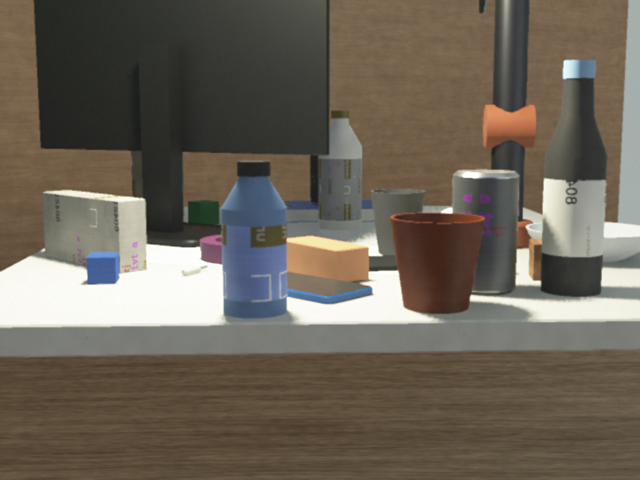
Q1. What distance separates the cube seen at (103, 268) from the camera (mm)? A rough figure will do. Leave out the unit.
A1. 906

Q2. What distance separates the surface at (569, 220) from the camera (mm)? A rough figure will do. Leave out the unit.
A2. 835

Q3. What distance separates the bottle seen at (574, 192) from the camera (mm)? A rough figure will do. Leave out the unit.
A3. 830

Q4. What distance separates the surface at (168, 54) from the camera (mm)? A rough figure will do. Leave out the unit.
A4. 1203

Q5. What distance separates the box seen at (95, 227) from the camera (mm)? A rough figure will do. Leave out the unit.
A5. 999

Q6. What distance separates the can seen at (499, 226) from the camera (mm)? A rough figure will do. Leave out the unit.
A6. 837

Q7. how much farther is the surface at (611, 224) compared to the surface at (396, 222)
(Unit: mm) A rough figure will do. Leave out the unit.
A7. 355

